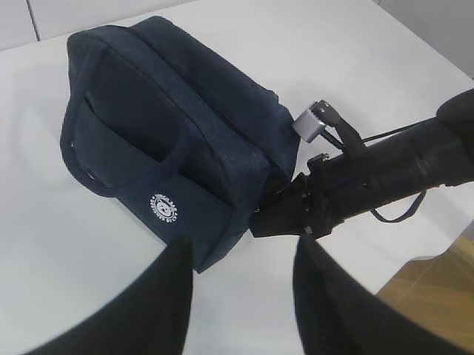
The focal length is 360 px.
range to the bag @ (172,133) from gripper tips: 0.199 metres
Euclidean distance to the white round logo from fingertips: 0.244 metres
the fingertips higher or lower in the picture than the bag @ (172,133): lower
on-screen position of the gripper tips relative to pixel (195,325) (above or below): above
